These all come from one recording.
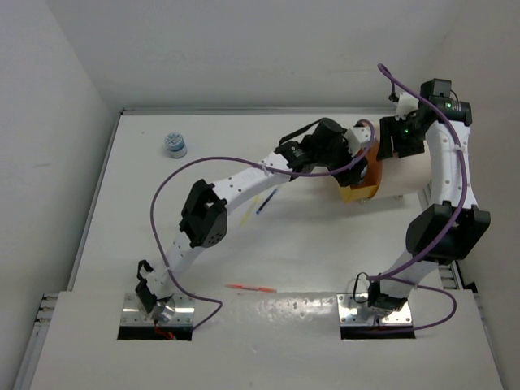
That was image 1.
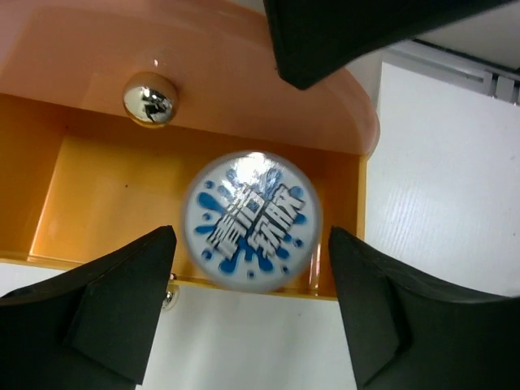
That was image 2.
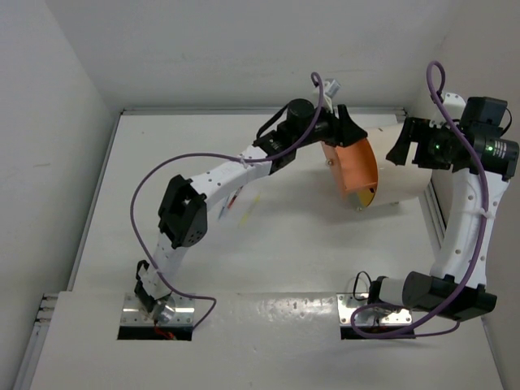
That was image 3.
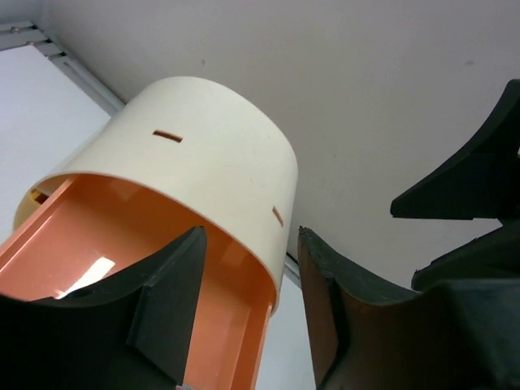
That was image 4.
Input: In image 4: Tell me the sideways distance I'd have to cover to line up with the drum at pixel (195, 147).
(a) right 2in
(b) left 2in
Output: b
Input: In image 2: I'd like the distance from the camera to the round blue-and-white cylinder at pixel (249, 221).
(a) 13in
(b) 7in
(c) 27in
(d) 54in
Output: b
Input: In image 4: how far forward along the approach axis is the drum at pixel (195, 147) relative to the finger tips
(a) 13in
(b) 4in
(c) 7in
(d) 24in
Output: b
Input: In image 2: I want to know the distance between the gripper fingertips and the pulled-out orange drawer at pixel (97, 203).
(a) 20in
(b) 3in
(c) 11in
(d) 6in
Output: d
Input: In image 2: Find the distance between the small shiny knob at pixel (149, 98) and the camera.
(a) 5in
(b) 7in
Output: a
